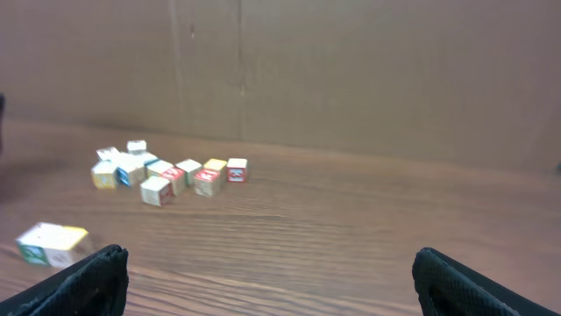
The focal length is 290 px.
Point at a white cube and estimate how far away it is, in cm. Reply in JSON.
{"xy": [55, 245], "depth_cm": 29.8}
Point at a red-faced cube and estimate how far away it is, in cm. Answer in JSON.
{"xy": [237, 166], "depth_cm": 47.3}
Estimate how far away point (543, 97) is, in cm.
52.1
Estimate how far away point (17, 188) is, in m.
0.441
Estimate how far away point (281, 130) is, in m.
0.624
